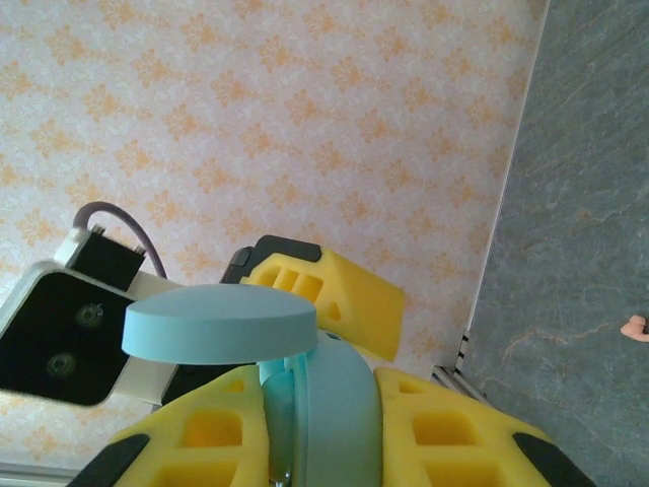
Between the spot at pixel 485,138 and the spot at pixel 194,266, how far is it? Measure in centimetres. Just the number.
55.7

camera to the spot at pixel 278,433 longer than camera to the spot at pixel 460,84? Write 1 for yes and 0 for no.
0

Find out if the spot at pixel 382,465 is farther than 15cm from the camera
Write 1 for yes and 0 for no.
0

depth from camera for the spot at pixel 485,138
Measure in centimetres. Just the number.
71.1

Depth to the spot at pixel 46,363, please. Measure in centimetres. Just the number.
13.1

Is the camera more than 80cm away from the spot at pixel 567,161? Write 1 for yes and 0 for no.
0

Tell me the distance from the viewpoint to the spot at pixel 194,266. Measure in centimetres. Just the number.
66.2

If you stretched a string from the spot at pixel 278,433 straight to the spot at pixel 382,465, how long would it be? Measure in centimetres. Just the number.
2.0

